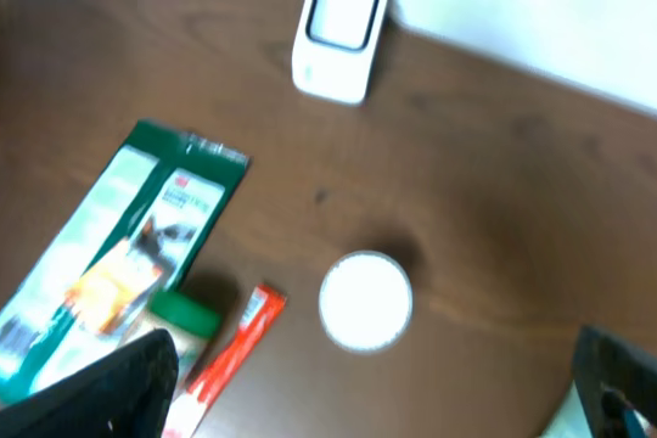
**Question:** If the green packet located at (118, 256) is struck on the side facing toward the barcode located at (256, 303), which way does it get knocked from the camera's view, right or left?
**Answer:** Left.

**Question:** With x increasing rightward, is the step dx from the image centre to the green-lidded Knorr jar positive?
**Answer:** No.

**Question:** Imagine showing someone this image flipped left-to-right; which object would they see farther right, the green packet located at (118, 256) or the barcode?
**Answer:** The green packet.

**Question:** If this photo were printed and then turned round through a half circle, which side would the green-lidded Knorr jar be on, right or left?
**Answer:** Right.

